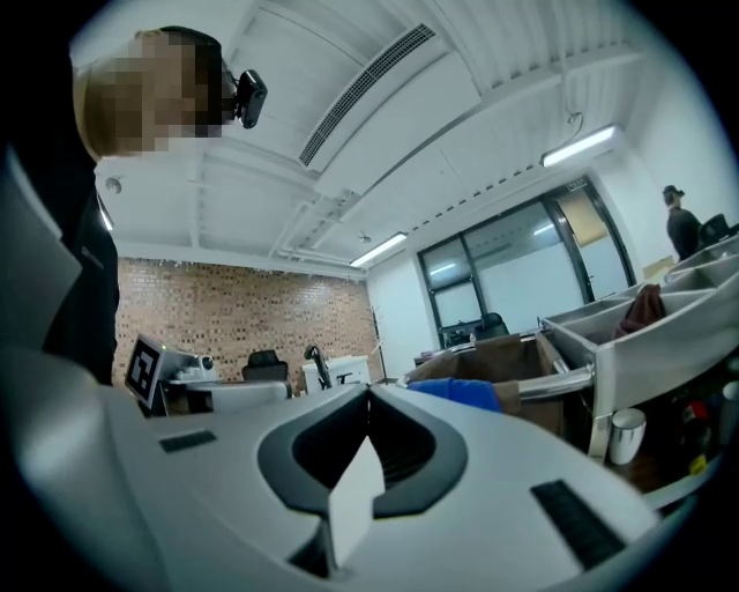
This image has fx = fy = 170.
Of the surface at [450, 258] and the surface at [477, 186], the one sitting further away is the surface at [450, 258].
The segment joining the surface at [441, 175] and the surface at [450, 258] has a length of 1.48 m.
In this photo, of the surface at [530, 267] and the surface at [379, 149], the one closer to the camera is the surface at [379, 149].
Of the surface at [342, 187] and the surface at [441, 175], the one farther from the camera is the surface at [441, 175].
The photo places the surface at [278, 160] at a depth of 1.39 m.
